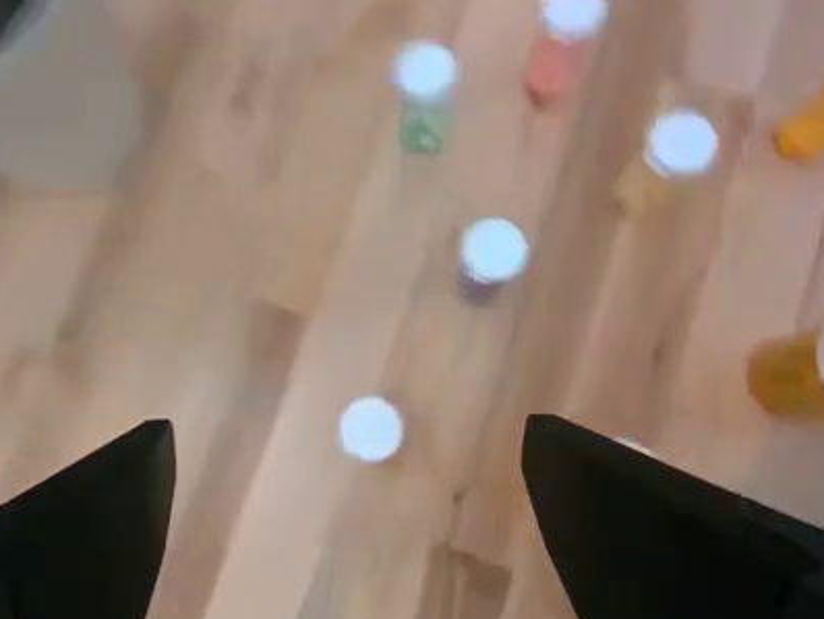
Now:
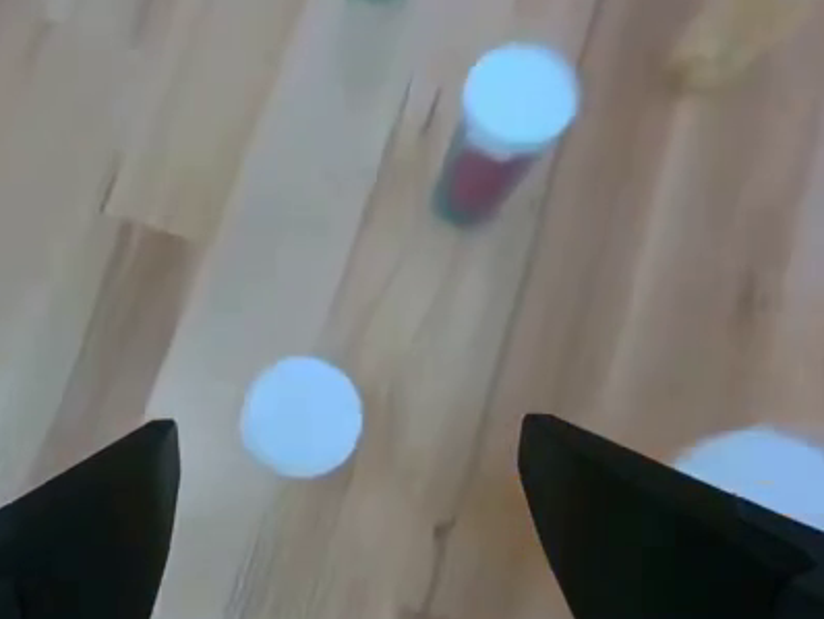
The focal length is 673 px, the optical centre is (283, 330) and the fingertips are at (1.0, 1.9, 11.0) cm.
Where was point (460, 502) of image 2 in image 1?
[470, 477]
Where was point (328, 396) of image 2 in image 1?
[387, 412]
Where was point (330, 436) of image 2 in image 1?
[385, 435]
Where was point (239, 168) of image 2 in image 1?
[331, 268]
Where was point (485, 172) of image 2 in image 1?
[479, 286]
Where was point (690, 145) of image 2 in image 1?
[627, 253]
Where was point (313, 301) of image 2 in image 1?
[379, 350]
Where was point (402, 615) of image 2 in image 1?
[432, 548]
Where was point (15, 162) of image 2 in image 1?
[188, 266]
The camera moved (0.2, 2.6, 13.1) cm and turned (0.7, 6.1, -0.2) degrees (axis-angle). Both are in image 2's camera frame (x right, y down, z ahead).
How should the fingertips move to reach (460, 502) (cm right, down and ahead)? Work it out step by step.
Same point in image 1: (470, 477)
Lens distortion: small
With the camera's turn undone = (470, 477) rotated by (-0.7, -6.1, 0.2) degrees = (395, 483)
Parallax in x = 395 − 460 = -65 px
Pixels from centre = 395 − 283 = 112 px
Depth = (focal length × move right − pixels from centre × move ahead) ÷ parallax = (673 × 0.2 − 112 × 13.1) ÷ (-65) = (134.6 − 1467.2) ÷ (-65) = -1332.6 ÷ (-65) = 20.5 cm
Right of the camera = (x − centre x) × depth ÷ focal length = (460 − 283) × 20.5 ÷ 673 = 5.4 cm
Down from the camera = (y − centre y) × depth ÷ focal length = (502 − 330) × 20.5 ÷ 673 = 5.2 cm
From the fingertips = (right, down, depth) − fingertips = (5.4, 5.2, 20.5) − (1.0, 1.9, 11.0) = (4.4, 3.3, 9.5) cm
Between the fingers? no
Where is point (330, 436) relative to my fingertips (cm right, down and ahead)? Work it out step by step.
Same point in image 1: (385, 435)
Lens distortion: small
With the camera's turn undone = (385, 435) rotated by (-0.7, -6.1, 0.2) degrees = (312, 443)
Parallax in x = 312 − 330 = -18 px
Pixels from centre = 312 − 283 = 29 px
Depth = (focal length × move right − pixels from centre × move ahead) ÷ parallax = (673 × 0.2 − 29 × 13.1) ÷ (-18) = (134.6 − 379.9) ÷ (-18) = -245.3 ÷ (-18) = 13.6 cm
Right of the camera = (x − centre x) × depth ÷ focal length = (330 − 283) × 13.6 ÷ 673 = 0.9 cm
Down from the camera = (y − centre y) × depth ÷ focal length = (436 − 330) × 13.6 ÷ 673 = 2.1 cm
From the fingertips = (right, down, depth) − fingertips = (0.9, 2.1, 13.6) − (1.0, 1.9, 11.0) = (-0.1, 0.2, 2.6) cm
Between the fingers? no
